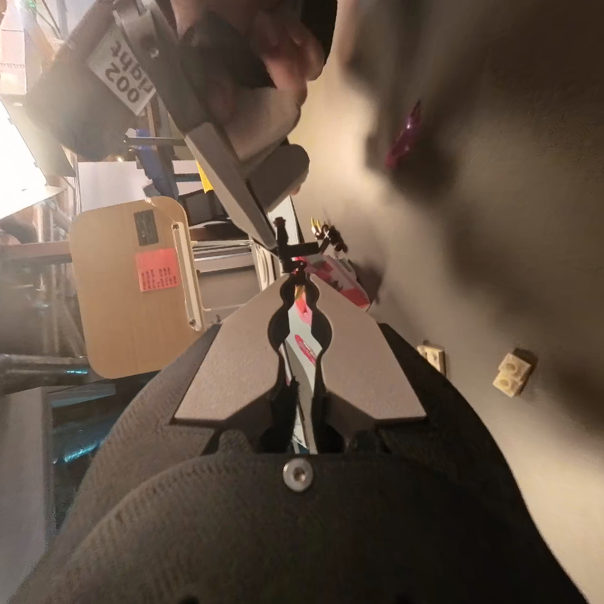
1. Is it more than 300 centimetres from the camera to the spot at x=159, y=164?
No.
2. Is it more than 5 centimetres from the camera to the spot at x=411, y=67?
Yes.
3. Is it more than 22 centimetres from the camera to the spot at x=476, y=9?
No.
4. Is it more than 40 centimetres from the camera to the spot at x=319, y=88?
No.
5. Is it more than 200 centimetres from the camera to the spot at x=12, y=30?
Yes.
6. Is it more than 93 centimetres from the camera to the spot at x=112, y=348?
No.
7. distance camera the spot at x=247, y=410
Roughly 6.6 centimetres.
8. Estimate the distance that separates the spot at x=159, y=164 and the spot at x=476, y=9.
Roughly 250.6 centimetres.
